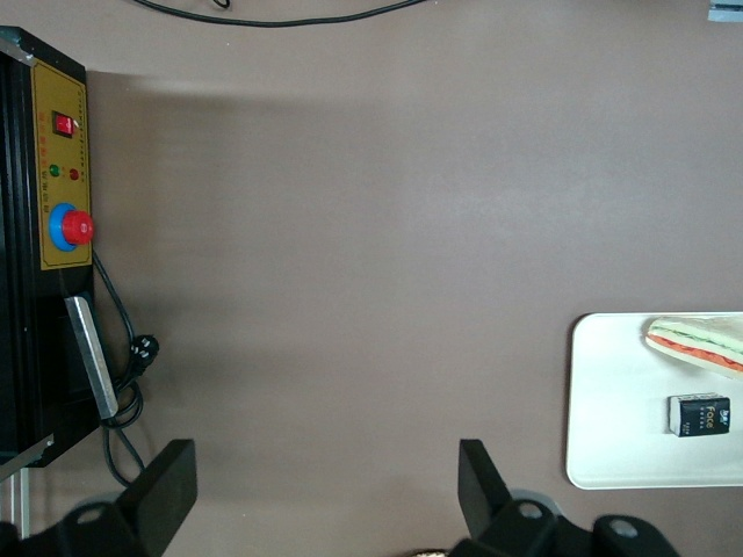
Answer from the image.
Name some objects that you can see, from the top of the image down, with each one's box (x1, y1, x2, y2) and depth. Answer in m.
- black control box: [0, 27, 99, 466]; 0.466 m
- white tray: [567, 313, 743, 490]; 0.635 m
- sandwich: [645, 316, 743, 379]; 0.536 m
- small black box: [669, 393, 730, 437]; 0.597 m

